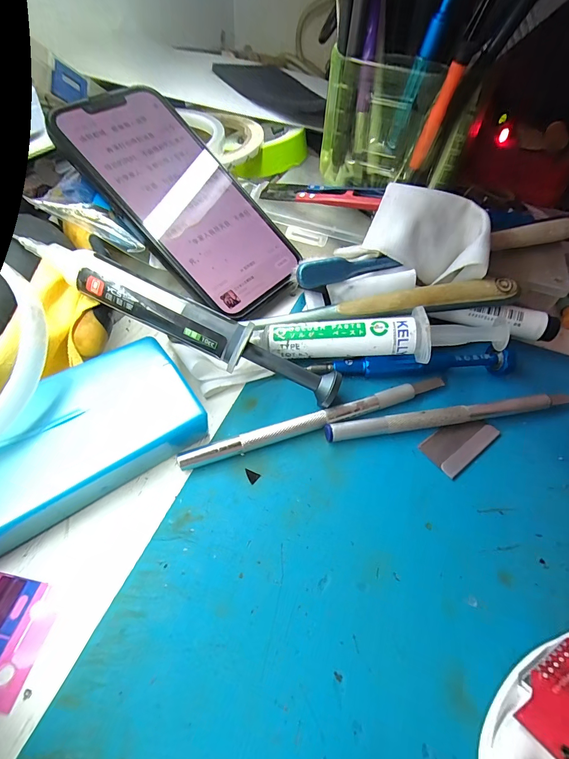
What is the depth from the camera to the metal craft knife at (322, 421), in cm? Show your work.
Edge pixels: (177, 464), (444, 380)
Real span parallel to the image plane ≈ 12.7 cm
Span in the image = √((444 - 177)² + (464 - 380)²) = 280 px
Focal length ≈ 350 px
Depth = focal length · real span / span in the image = 350 · 12.7 / 280 = 15.9 cm
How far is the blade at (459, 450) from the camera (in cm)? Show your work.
Edge pixels: (442, 472), (491, 424)
Real span parallel to the image plane ≈ 3.1 cm
Span in the image = √((491 - 442)² + (472 - 424)²) = 69 px
Depth = focal length · real span / span in the image = 350 · 3.1 / 69 = 15.7 cm
